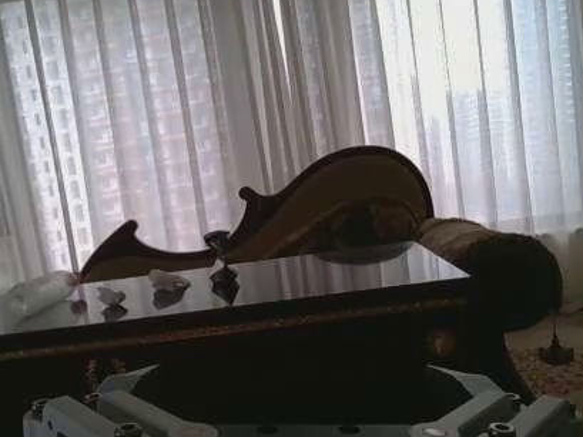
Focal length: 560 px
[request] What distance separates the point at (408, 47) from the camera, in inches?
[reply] 121.9 inches
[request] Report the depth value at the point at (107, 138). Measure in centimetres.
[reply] 311.1 centimetres
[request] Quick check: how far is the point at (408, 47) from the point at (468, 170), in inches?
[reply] 29.3 inches
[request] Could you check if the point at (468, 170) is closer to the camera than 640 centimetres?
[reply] Yes
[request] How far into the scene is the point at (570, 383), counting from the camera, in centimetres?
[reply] 227.2 centimetres
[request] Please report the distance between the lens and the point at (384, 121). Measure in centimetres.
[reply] 312.6 centimetres
